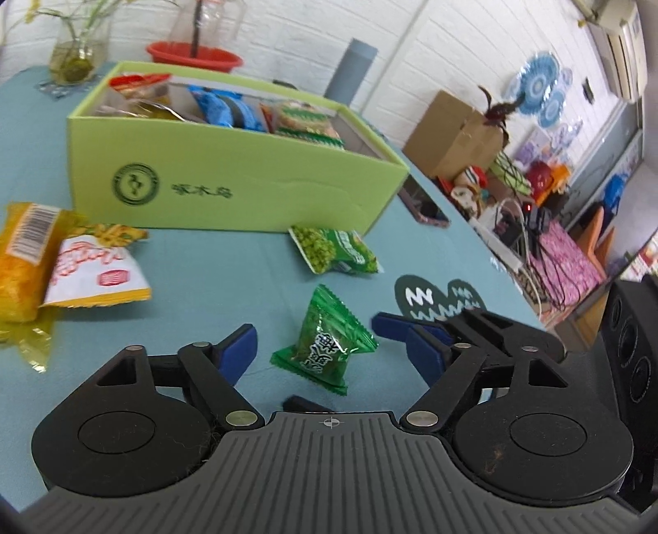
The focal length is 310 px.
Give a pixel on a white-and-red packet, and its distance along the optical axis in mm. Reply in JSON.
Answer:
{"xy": [95, 271], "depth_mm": 132}

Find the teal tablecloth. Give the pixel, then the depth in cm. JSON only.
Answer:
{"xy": [214, 267], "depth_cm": 21.6}

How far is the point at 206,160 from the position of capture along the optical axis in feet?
0.623

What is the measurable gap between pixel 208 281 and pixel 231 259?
29 millimetres

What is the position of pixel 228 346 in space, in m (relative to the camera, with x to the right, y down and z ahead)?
(-0.041, 0.035, 0.109)

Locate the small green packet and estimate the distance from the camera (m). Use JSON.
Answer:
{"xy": [325, 349], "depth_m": 0.169}

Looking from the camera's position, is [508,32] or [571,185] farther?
[571,185]

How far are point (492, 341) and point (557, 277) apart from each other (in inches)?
41.37

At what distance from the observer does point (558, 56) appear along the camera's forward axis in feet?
2.633

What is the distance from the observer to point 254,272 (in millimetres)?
231

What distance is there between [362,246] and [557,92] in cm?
140.4

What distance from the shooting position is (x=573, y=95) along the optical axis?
102.3 centimetres

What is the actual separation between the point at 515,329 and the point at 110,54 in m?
0.773

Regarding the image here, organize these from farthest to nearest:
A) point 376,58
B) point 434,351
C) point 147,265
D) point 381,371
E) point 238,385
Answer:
1. point 376,58
2. point 381,371
3. point 147,265
4. point 238,385
5. point 434,351

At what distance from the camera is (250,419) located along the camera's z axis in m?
0.060

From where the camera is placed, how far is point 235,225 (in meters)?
0.245

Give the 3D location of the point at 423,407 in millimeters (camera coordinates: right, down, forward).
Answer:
(21, 36, 65)

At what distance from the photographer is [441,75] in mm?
764

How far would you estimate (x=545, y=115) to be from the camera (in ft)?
3.484

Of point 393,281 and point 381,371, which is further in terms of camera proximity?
point 393,281

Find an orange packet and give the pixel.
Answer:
[23, 263]

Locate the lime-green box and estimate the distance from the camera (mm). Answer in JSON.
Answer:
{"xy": [230, 180], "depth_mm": 211}

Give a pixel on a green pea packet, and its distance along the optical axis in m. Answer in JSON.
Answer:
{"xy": [335, 248], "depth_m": 0.260}
